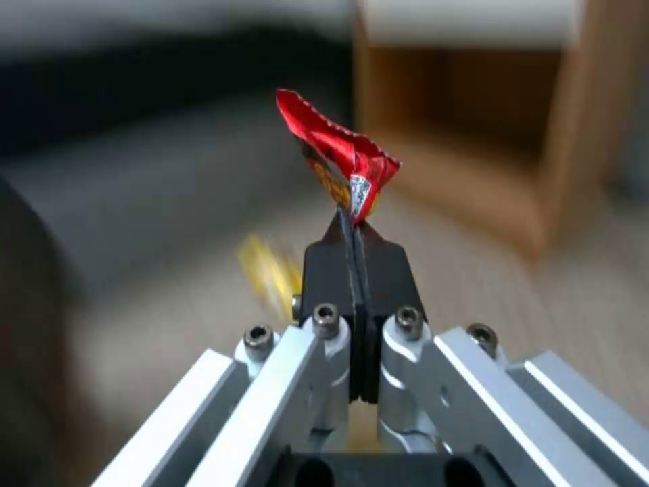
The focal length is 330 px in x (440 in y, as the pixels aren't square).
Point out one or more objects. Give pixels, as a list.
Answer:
- red wrapper (337, 157)

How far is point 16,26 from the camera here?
381mm
